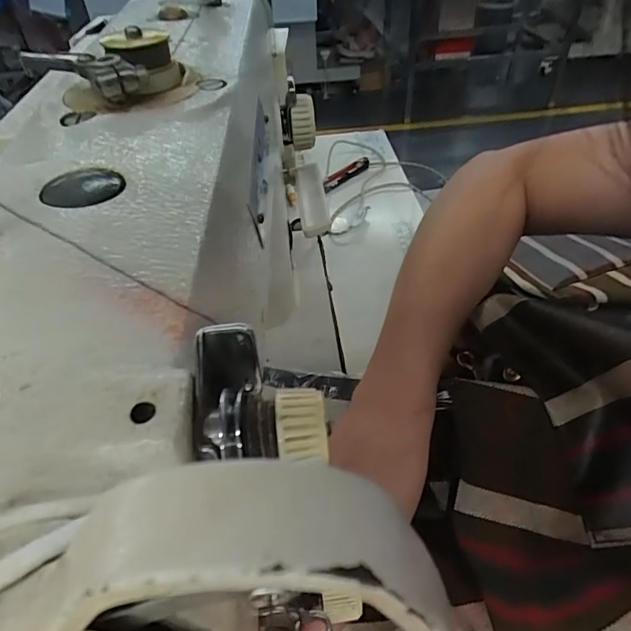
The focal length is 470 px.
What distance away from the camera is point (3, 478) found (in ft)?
0.22

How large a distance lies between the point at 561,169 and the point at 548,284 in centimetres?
48.6

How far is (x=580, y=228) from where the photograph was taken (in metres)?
0.32

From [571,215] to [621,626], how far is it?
0.23 metres

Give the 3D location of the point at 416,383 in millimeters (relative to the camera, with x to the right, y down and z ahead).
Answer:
(50, 34, 233)

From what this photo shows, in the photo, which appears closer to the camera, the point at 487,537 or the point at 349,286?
the point at 487,537

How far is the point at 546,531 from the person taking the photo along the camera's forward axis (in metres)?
0.24

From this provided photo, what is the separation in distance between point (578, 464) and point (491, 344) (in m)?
0.09

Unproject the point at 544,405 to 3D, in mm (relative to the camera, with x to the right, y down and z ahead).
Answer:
(125, 49, 258)

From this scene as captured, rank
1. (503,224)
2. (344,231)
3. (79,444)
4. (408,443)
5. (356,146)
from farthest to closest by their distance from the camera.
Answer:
1. (356,146)
2. (344,231)
3. (503,224)
4. (408,443)
5. (79,444)

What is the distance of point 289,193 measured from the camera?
1.687 feet

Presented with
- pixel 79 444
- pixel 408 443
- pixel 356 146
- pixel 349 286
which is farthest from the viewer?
pixel 356 146

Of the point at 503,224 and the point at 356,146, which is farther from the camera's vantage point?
the point at 356,146

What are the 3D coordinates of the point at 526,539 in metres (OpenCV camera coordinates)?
(0.104, 0.111, 0.233)

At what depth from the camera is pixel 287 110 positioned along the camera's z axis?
355 mm

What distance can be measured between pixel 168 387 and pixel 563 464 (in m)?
0.25

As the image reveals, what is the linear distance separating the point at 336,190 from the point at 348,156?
8.6 cm

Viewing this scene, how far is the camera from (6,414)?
2.89 inches

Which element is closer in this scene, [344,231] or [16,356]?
[16,356]

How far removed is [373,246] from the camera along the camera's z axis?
1.523 ft

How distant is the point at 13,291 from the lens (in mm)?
93

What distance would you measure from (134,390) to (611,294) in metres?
0.82

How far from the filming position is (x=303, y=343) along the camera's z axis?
0.38 metres
